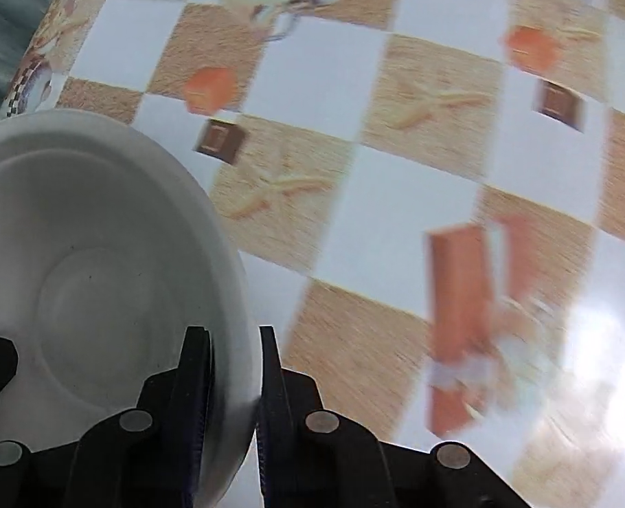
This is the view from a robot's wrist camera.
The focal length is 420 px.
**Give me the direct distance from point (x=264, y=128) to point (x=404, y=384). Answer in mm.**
137mm

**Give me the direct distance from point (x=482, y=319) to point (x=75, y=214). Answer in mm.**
168mm

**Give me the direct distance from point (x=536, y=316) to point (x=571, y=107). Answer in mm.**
103mm

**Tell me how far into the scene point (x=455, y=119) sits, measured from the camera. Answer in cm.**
18.6cm

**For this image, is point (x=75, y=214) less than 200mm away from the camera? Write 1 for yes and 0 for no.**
1

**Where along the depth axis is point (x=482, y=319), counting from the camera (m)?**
0.177m

